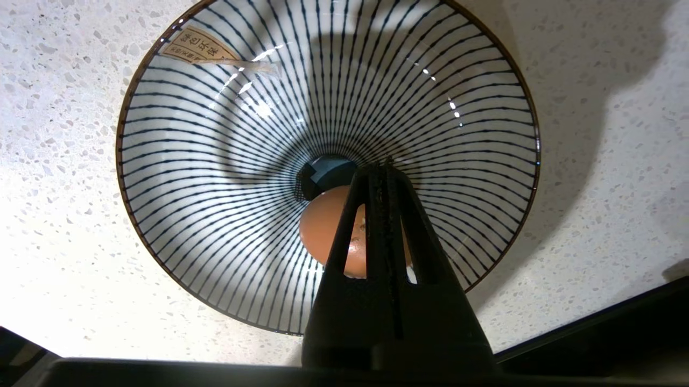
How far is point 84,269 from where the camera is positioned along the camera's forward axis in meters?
0.21

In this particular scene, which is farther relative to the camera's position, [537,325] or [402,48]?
[537,325]

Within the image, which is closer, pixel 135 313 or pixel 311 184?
pixel 311 184

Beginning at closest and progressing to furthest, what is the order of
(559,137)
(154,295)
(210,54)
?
(210,54) → (559,137) → (154,295)

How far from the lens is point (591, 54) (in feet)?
0.52

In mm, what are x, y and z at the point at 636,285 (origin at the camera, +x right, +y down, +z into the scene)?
(198, 64, 234)

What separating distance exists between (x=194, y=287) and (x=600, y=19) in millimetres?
228

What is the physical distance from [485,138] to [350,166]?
65 mm

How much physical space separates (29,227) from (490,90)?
249mm

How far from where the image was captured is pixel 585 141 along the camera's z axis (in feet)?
0.59

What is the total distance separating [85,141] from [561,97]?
0.23 meters

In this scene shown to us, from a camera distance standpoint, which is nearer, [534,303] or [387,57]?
[387,57]

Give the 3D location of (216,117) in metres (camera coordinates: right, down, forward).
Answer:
(-0.059, -0.034, 0.160)

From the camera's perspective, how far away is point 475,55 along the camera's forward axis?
0.14 metres

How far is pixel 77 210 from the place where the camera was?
189 mm

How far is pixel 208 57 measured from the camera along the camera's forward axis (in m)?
0.14

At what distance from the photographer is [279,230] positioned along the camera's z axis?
19.0 centimetres

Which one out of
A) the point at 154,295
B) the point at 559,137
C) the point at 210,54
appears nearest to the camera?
the point at 210,54

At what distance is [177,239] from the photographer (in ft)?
0.57

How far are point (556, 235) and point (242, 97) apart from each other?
0.639 feet

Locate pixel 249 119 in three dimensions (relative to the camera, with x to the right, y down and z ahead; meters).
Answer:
(-0.044, -0.034, 0.162)

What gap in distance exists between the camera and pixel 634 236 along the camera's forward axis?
0.21 meters

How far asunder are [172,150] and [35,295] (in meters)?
0.15
